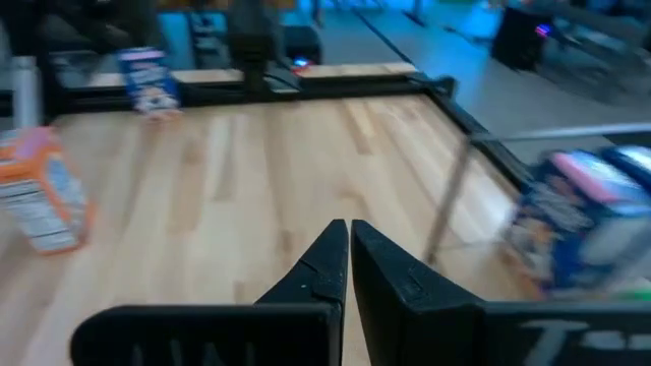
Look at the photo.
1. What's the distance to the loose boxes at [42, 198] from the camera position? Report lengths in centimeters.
32.6 cm
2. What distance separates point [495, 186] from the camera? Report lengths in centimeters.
49.5 cm
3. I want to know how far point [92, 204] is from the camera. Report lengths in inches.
17.1 in
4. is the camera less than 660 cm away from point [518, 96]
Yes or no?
yes
